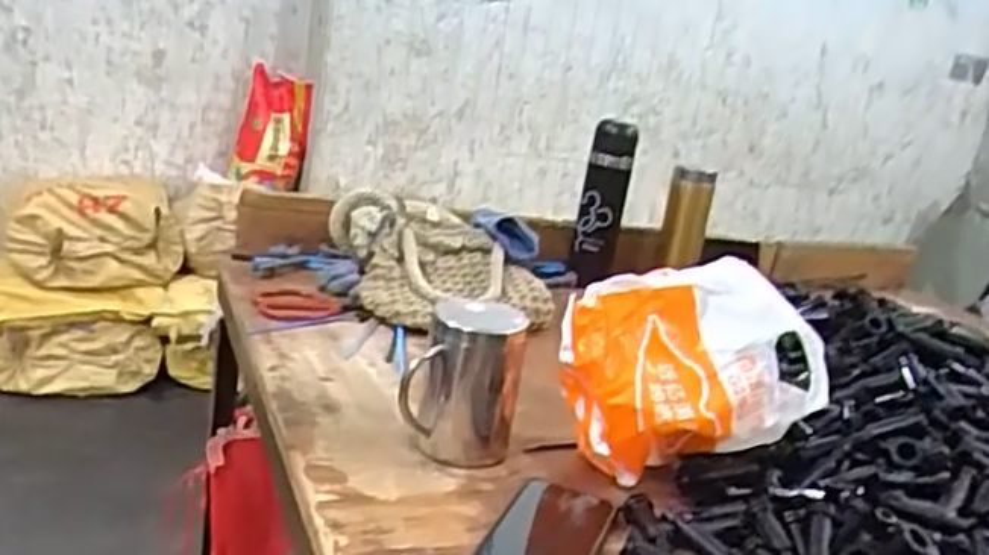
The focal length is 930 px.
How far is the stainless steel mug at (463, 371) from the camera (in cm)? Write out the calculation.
Edge pixels: (475, 299), (446, 465)
Physical size ≈ 13.8 cm
Apparent size = sqrt((475 - 446)^2 + (465 - 299)^2) = 169 px
Distance = focal length * physical size / apparent size = 930 * 13.8 / 169 = 75.9 cm
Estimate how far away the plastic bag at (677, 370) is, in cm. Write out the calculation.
Edge pixels: (569, 406), (816, 330)
Physical size ≈ 20.9 cm
Apparent size = sqrt((816 - 569)^2 + (406 - 330)^2) = 258 px
Distance = focal length * physical size / apparent size = 930 * 20.9 / 258 = 75.3 cm
